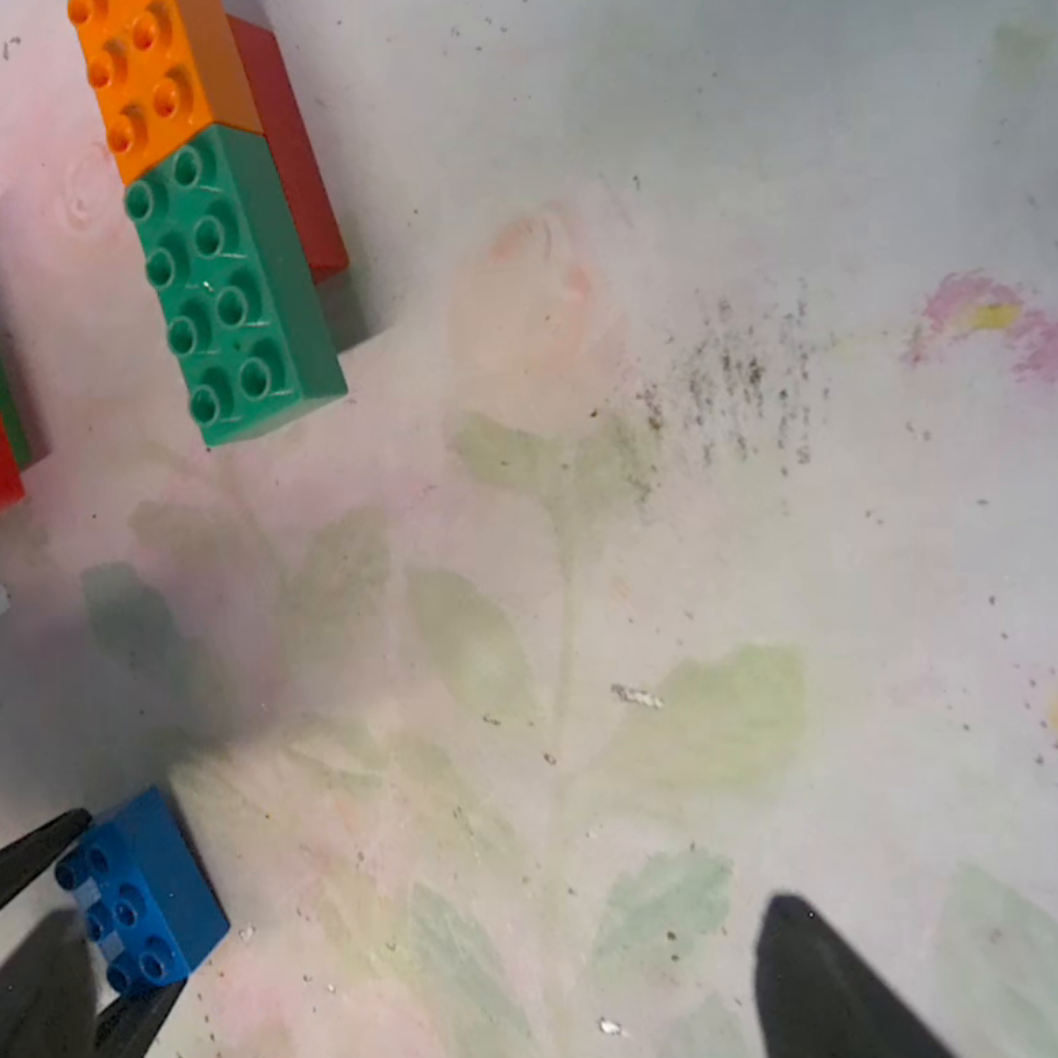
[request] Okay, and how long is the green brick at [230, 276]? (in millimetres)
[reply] The longest measurement of the green brick at [230, 276] is around 65 mm.
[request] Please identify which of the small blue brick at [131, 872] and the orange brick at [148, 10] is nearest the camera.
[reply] Of the small blue brick at [131, 872] and the orange brick at [148, 10], the camera is closer to the orange brick.
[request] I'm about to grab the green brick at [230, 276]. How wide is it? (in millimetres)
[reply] To grasp the green brick at [230, 276], the gripper must open about 37 mm.
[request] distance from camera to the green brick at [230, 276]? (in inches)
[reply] From the lens, the green brick at [230, 276] is about 8.4 in away.
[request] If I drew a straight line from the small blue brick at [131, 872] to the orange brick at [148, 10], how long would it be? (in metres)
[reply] The real-world distance between the small blue brick at [131, 872] and the orange brick at [148, 10] is approximately 0.221 m.
